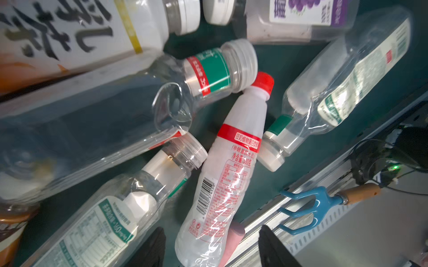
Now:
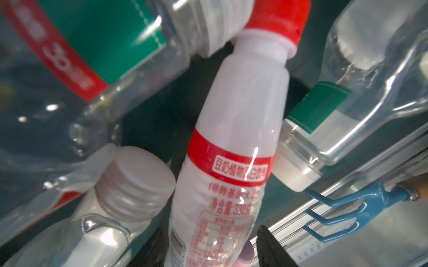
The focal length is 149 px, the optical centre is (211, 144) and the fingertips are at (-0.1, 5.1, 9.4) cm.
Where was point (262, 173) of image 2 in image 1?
[256, 145]
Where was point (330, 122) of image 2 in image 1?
[285, 133]
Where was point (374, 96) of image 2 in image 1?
[302, 123]
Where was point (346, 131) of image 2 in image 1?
[293, 138]
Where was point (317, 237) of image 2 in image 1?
[288, 231]
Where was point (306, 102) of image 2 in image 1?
[274, 123]
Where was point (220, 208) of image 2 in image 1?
[236, 158]
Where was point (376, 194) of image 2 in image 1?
[322, 194]
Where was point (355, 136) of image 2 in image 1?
[296, 142]
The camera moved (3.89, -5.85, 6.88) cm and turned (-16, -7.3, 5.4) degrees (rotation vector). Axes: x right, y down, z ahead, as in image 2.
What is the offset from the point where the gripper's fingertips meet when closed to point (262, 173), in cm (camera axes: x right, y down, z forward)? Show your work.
Match in image 1: (256, 145)
Lens distortion: small
Without the rotation = (256, 145) rotated by (16, 7.3, -5.4) degrees = (278, 96)
Disparity in y = 96 - 173 = -77 px
Pixels from centre = 96 - 144 = -48 px
Depth = (focal length * move down - pixels from centre * move ahead) / disparity = (149 * (-5.85) - (-48) * 6.88) / (-77) = (-871.65 - (-330.24)) / (-77) = -541.41 / (-77) = 7.0 cm
Right of the camera = (x - centre x) * depth / focal length = (262 - 211) * 7.0 / 149 = 2.4 cm
Down from the camera = (y - centre y) * depth / focal length = (173 - 144) * 7.0 / 149 = 1.4 cm
From the fingertips = (right, down, depth) - fingertips = (2.4, 1.4, 7.0) - (-0.1, 5.1, 9.4) = (2.5, -3.7, -2.4) cm
Between the fingers? no
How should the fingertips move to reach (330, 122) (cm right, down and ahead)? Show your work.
Match in image 1: (285, 133)
Lens distortion: small
Without the rotation = (285, 133) rotated by (16, 7.3, -5.4) degrees = (313, 77)
Disparity in y = 77 - 122 = -45 px
Pixels from centre = 77 - 144 = -67 px
Depth = (focal length * move down - pixels from centre * move ahead) / disparity = (149 * (-5.85) - (-67) * 6.88) / (-45) = (-871.65 - (-460.96)) / (-45) = -410.69 / (-45) = 9.1 cm
Right of the camera = (x - centre x) * depth / focal length = (330 - 211) * 9.1 / 149 = 7.3 cm
Down from the camera = (y - centre y) * depth / focal length = (122 - 144) * 9.1 / 149 = -1.3 cm
From the fingertips = (right, down, depth) - fingertips = (7.3, -1.3, 9.1) - (-0.1, 5.1, 9.4) = (7.4, -6.4, -0.3) cm
Between the fingers? no
